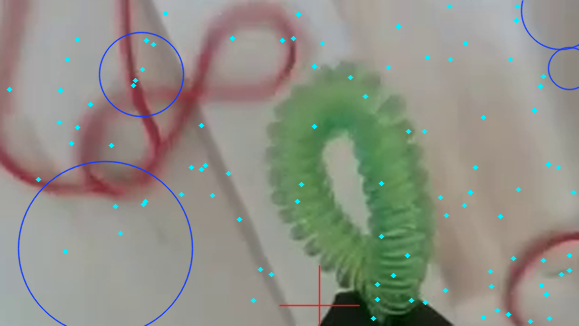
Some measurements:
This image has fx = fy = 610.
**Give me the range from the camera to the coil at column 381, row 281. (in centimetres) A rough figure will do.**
10 cm

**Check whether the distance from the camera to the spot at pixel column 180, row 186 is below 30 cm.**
yes

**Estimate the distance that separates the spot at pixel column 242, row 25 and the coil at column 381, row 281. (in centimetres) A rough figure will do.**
9 cm

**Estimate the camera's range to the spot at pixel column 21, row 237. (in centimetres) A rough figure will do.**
17 cm

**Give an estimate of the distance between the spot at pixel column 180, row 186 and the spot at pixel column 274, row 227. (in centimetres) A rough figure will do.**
3 cm

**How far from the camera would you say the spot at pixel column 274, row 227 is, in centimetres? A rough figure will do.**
17 cm

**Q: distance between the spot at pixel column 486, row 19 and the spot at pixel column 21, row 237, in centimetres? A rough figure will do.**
14 cm

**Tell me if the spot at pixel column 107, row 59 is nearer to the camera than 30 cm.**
yes

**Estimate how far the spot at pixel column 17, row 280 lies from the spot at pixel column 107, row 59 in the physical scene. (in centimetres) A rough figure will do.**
7 cm

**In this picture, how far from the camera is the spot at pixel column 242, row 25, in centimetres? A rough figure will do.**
16 cm

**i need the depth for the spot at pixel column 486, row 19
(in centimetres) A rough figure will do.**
16 cm

